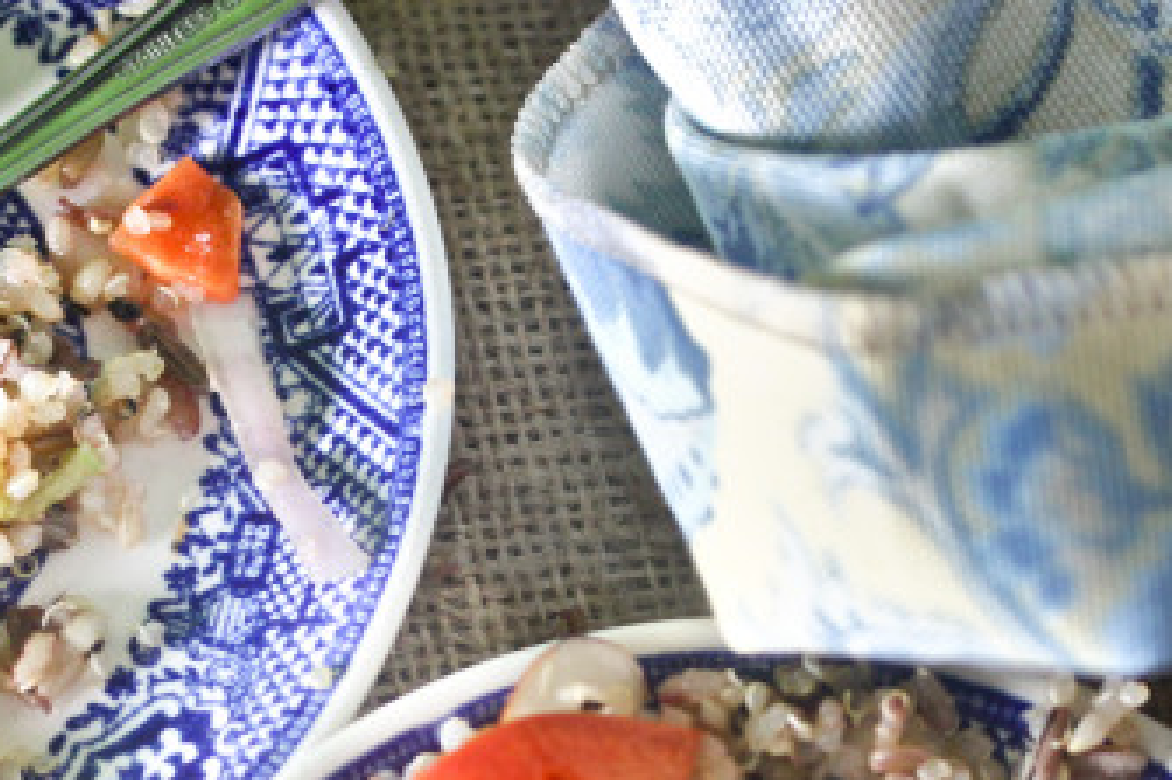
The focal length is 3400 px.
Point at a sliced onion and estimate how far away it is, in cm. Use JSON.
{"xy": [271, 438], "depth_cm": 37.9}
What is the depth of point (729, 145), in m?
0.347
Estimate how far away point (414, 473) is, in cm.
37.1
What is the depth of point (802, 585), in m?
0.340
